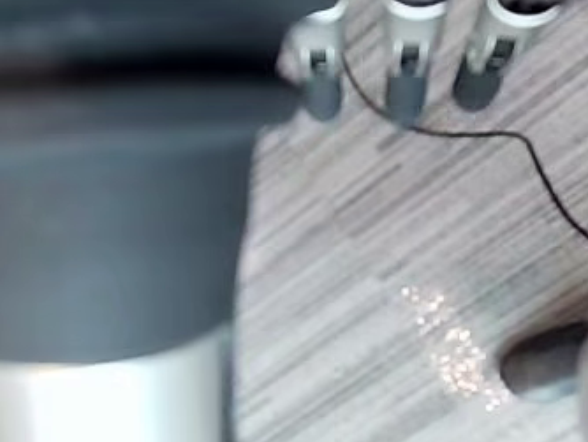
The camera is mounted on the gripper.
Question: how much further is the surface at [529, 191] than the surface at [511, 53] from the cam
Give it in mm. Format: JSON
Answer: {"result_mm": 426}

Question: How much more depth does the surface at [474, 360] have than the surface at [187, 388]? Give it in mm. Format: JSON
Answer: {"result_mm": 489}

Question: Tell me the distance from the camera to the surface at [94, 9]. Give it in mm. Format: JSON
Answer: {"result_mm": 43}

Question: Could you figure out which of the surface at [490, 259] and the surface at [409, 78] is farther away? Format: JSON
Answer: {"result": "surface at [490, 259]"}

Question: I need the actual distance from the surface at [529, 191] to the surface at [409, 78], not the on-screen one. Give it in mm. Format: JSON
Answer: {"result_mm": 460}

